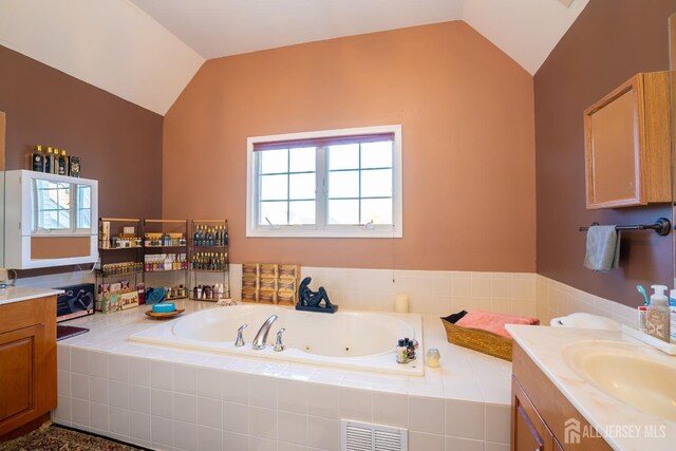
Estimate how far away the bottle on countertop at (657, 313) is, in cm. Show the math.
Edge pixels: (656, 284), (658, 338)
Real span ≈ 17.8 cm
Span in the image = sqrt((658 - 656)^2 + (338 - 284)^2) = 54 px
Focal length ≈ 280 px
Distance = focal length * real span / span in the image = 280 * 17.8 / 54 = 92.3 cm
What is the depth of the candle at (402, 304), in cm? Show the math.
Edge pixels: (401, 293), (401, 313)
Real span ≈ 16.0 cm
Span in the image = 313 - 293 = 20 px
Distance = focal length * real span / span in the image = 280 * 16.0 / 20 = 224.0 cm
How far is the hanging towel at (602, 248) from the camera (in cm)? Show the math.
Edge pixels: (602, 224), (602, 271)
Real span ≈ 20.2 cm
Span in the image = 271 - 224 = 47 px
Distance = focal length * real span / span in the image = 280 * 20.2 / 47 = 120.3 cm
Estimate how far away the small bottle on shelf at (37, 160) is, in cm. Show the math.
Edge pixels: (37, 144), (37, 171)
Real span ≈ 19.0 cm
Span in the image = 171 - 144 = 27 px
Distance = focal length * real span / span in the image = 280 * 19.0 / 27 = 197.0 cm
